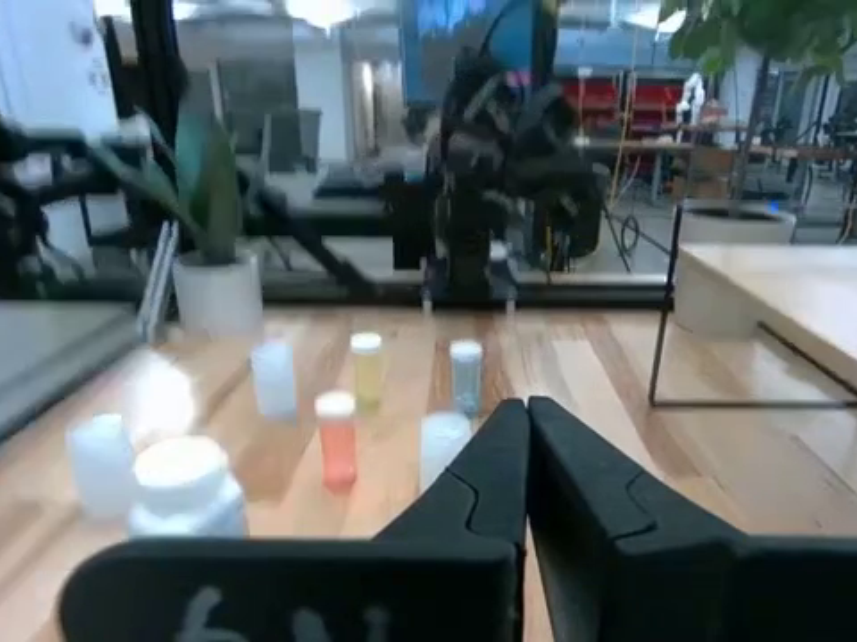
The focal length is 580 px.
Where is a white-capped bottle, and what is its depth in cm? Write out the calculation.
Pixel: (191, 502)
Opposite edges: (140, 486), (240, 486)
Size in the image = 240 - 140 = 100 px
True size ≈ 4.6 cm
Depth = focal length · true size / size in the image = 580 · 4.6 / 100 = 26.7 cm
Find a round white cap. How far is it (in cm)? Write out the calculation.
Pixel: (181, 466)
Opposite edges: (175, 437), (189, 507)
Size in the image = √((189 - 175)² + (507 - 437)²) = 71 px
True size ≈ 3.5 cm
Depth = focal length · true size / size in the image = 580 · 3.5 / 71 = 28.6 cm
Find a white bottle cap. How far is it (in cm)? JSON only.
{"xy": [334, 403], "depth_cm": 37.6}
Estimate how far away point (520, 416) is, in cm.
9.5
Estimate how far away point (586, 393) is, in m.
0.536
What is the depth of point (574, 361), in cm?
60.5
